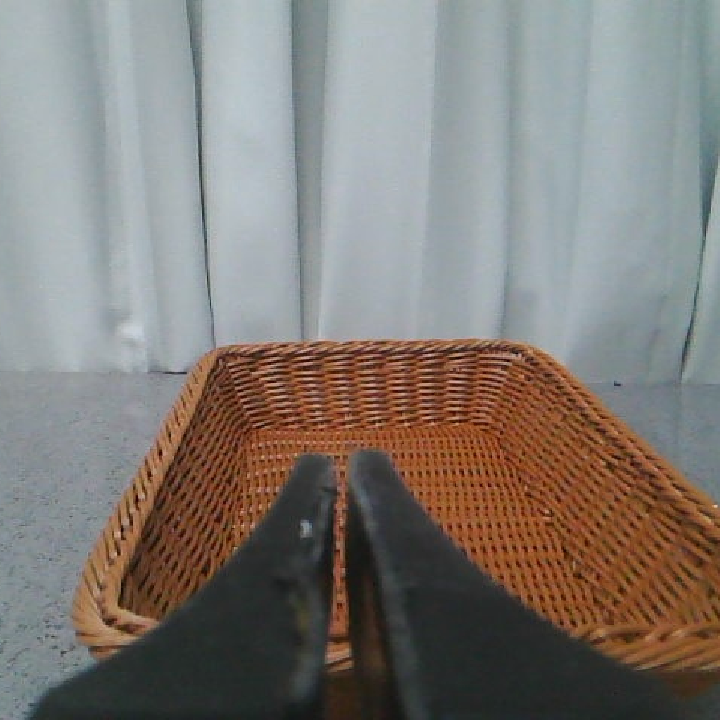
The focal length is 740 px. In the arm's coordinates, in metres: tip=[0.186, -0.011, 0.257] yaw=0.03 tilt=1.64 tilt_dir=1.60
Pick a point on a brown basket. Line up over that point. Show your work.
Brown basket: pixel (555, 498)
Going straight down, the gripper lands: below the picture
Gap right in the picture ≈ 0.129 m
Gap up in the picture ≈ 0.253 m
Picture right, in the arm's axes = (cos(yaw), sin(yaw)) = (cos(0.03), sin(0.03)) = (1.000, 0.030)
Picture up, in the arm's axes = (-sin(yaw), cos(yaw)) = (-0.030, 1.000)
Move = gap right × picture right + gap up × picture up = 0.129 × (1.000, 0.030) + 0.253 × (-0.030, 1.000) = (0.121, 0.257) m
Goal = tip + move = (0.186, -0.011) + (0.121, 0.257) = (0.307, 0.246) m
Distance to move = √(0.121² + 0.257²) = 0.284 m
Already lined up (within 0.02 m)? 0.284 ≥ 0.02, so no
